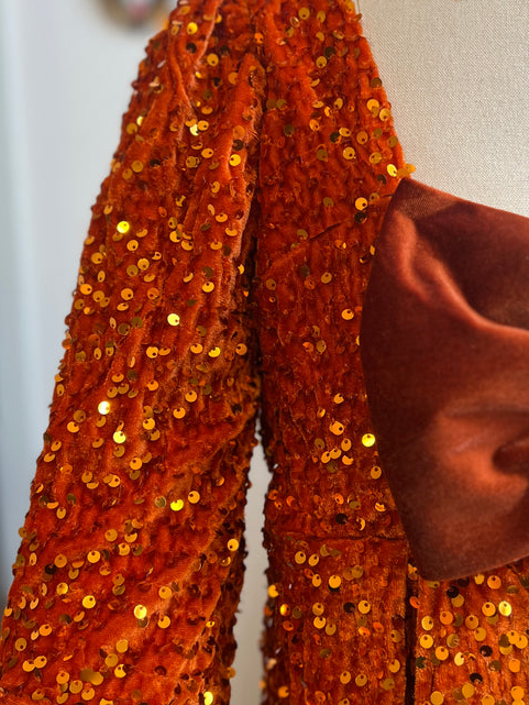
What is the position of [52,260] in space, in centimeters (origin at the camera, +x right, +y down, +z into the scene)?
(-28, -12, 131)

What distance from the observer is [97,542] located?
1.66ft

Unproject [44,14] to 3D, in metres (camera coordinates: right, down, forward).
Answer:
(-0.28, -0.43, 1.26)

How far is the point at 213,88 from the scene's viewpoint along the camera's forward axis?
542 millimetres

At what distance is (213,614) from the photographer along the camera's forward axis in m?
0.55

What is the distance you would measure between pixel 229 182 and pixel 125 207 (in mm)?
63

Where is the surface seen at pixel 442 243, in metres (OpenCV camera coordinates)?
(0.09, -0.05, 0.47)

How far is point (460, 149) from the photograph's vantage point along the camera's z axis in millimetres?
518

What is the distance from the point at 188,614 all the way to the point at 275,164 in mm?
242

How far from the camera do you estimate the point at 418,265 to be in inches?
18.3

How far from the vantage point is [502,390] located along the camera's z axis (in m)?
0.44

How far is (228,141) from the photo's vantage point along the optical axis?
518mm

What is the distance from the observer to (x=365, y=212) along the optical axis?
1.64 ft

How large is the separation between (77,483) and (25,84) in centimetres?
88

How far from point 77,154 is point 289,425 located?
2.83ft

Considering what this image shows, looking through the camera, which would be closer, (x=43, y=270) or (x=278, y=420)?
(x=278, y=420)

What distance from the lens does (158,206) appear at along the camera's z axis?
531 millimetres

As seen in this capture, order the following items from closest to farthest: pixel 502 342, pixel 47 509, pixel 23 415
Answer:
pixel 502 342
pixel 47 509
pixel 23 415

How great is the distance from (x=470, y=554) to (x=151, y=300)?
0.68 feet

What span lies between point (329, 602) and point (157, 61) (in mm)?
317

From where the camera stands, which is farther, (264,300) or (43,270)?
(43,270)

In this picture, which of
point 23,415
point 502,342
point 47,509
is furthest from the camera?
point 23,415

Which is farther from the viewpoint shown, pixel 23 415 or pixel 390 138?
pixel 23 415
